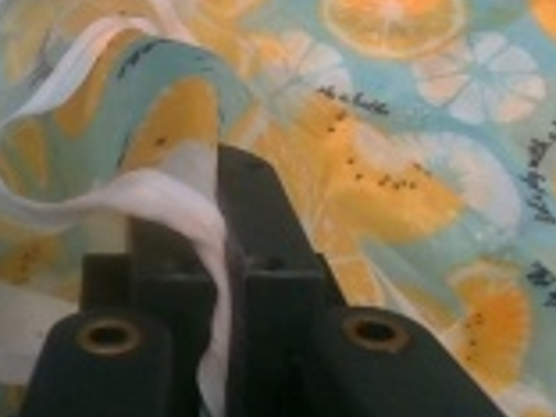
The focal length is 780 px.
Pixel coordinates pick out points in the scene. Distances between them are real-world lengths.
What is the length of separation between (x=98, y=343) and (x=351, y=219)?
178 mm

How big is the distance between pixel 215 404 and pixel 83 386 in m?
0.02

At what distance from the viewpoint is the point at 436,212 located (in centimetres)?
24.8

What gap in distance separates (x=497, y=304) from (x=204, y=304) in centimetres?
16.4

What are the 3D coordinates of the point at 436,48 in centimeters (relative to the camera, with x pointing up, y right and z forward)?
(5.7, 5.4, 28.6)

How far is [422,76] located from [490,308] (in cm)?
8.7

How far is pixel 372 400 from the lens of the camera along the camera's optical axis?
6.5 centimetres

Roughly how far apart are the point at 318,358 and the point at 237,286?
14mm

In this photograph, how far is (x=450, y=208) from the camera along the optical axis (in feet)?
0.82

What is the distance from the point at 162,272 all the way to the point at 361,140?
0.19 meters

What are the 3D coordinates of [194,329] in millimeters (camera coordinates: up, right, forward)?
(-13, -9, 83)

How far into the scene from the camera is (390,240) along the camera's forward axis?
0.792 feet

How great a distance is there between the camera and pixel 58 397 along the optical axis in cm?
6.2

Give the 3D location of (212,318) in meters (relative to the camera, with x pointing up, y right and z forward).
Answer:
(-0.012, -0.007, 0.083)

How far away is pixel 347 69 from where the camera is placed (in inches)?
11.04

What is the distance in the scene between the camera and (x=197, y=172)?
0.338 feet

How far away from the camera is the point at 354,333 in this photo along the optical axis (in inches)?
2.97

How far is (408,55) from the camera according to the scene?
28.4 centimetres
